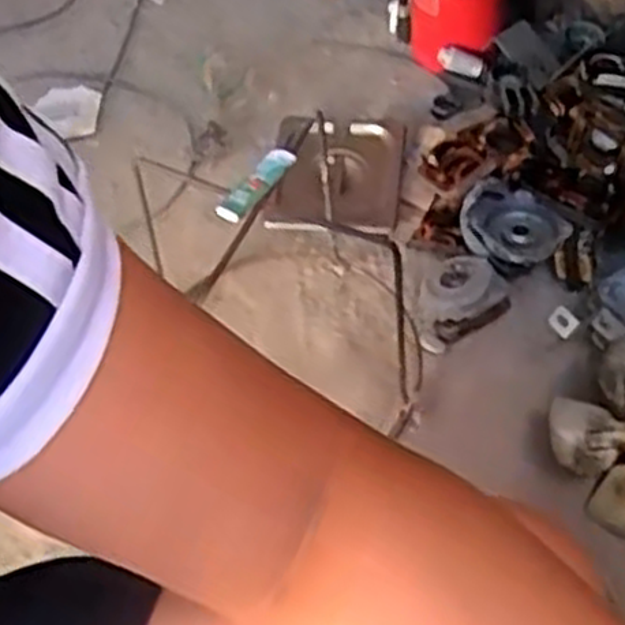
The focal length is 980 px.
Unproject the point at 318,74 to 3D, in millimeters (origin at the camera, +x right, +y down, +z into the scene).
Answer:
(8, -323, 1306)

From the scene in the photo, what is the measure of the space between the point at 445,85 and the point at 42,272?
3.537 feet

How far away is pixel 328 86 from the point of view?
50.57 inches

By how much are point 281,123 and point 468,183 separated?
0.278 m

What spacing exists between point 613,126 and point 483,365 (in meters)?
0.295

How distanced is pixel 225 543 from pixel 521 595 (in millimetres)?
92

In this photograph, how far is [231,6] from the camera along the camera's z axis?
138.9cm

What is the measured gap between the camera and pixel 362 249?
3.553 feet

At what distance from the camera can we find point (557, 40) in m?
1.273

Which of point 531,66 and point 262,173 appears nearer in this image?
point 262,173

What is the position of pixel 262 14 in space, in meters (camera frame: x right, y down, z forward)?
(-0.072, -0.427, 1.376)

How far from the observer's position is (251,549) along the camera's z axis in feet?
1.020

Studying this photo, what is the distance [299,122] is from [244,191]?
17.50 inches

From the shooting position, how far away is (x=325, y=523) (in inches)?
12.30

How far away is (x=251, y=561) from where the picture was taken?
313mm

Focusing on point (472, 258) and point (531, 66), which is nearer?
point (472, 258)

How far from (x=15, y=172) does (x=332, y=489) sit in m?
0.140

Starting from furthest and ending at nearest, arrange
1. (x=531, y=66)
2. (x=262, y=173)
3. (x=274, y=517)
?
(x=531, y=66) → (x=262, y=173) → (x=274, y=517)

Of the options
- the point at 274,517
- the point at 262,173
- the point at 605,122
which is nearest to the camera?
the point at 274,517

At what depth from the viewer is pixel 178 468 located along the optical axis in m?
0.303

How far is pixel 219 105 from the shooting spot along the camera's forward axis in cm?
123.1

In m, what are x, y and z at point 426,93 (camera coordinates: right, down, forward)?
(0.150, -0.289, 1.262)

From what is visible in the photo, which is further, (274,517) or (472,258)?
(472,258)
